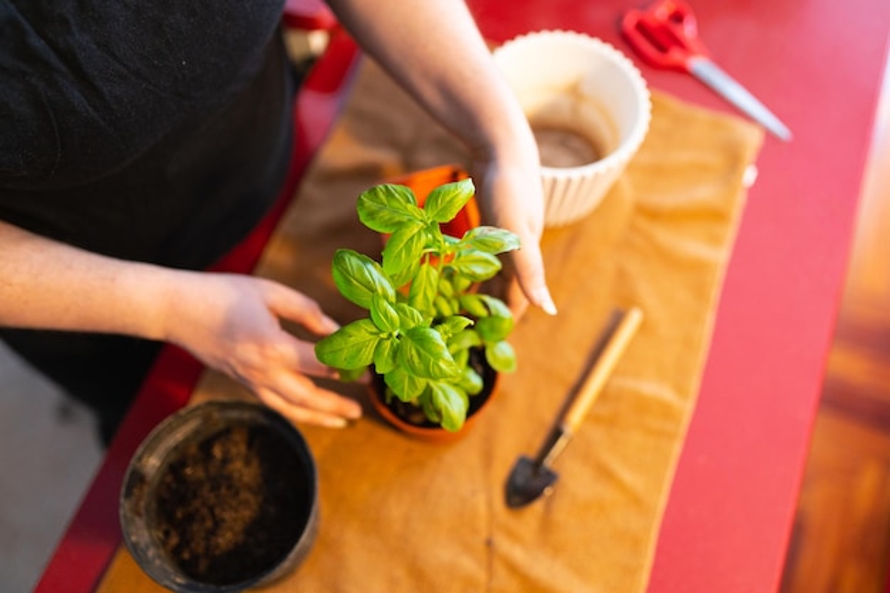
> Is the basil plant at 424,302 more than 70 mm in width? Reply YES or NO.
YES
> Set the gripper width for the terracotta pot at 427,425: how wide is it (mm)? Digits only.
99
> What is the longest dimension of the wooden garden trowel at 573,414 (mm)? Digits only.
212
